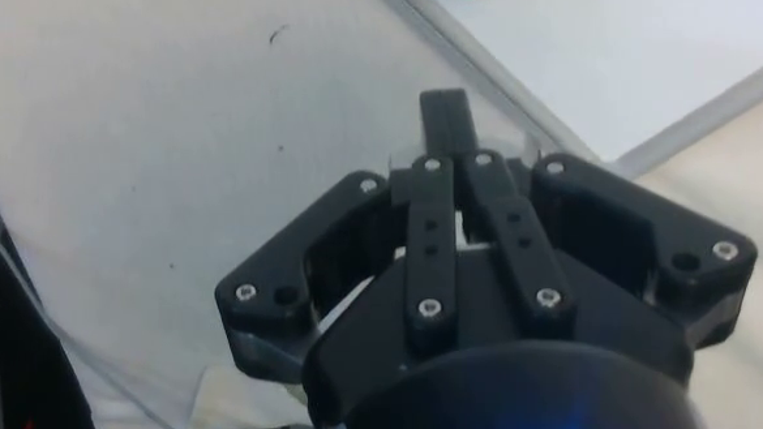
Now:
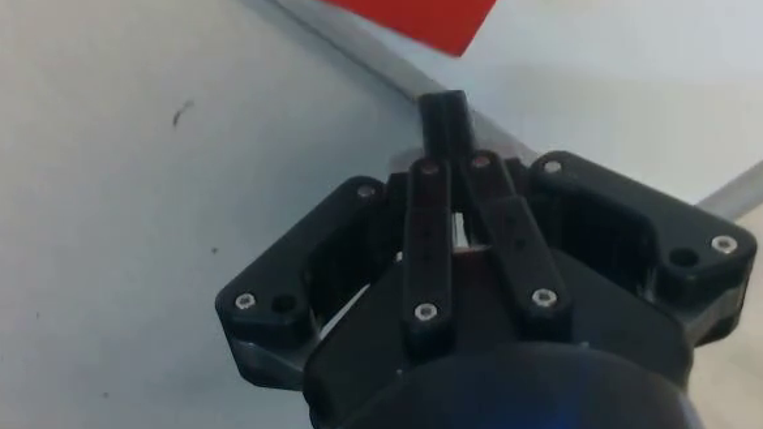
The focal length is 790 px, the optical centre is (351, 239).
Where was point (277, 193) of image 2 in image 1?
[335, 105]
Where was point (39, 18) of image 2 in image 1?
out of view
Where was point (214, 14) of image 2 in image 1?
out of view
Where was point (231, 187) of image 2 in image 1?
[302, 96]
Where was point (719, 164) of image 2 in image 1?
[659, 114]
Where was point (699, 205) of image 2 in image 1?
[643, 145]
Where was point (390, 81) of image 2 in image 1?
[432, 22]
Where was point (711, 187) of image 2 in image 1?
[652, 131]
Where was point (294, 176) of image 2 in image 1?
[350, 93]
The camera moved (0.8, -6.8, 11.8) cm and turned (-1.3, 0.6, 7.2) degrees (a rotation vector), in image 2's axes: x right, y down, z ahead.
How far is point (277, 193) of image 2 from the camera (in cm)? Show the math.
Same point in image 1: (335, 105)
Lens distortion: small
With the camera's turn undone = (335, 105) rotated by (1.3, -0.6, -7.2) degrees = (309, 90)
Parallax in y = 90 - 193 = -103 px
Pixels from centre = 90 - 239 = -149 px
Depth = (focal length * move down - pixels from centre * move ahead) / parallax = (790 * (-6.8) - (-149) * 11.8) / (-103) = (-5372 - (-1758.2)) / (-103) = -3613.8 / (-103) = 35.1 cm
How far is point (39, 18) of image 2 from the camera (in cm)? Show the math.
Same point in image 1: out of view, so can't triangulate
Depth ≈ 29.9 cm
